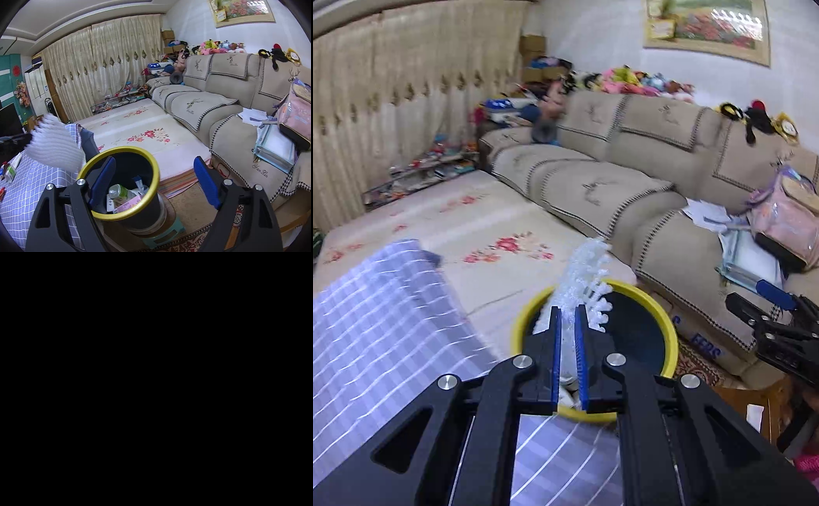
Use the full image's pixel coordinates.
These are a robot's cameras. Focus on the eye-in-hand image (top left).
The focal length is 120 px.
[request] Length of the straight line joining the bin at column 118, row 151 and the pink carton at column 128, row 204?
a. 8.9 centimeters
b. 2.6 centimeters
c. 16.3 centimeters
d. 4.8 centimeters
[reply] c. 16.3 centimeters
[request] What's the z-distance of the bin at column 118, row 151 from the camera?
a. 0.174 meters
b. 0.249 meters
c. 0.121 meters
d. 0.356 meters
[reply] d. 0.356 meters
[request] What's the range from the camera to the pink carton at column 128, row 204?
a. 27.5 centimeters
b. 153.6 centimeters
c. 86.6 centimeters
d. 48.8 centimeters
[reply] a. 27.5 centimeters
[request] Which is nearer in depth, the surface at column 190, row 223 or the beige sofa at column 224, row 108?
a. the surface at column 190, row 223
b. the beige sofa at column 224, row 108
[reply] a. the surface at column 190, row 223
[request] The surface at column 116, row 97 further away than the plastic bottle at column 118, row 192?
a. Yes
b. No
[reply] a. Yes
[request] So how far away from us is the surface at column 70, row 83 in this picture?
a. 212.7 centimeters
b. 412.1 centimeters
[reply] a. 212.7 centimeters
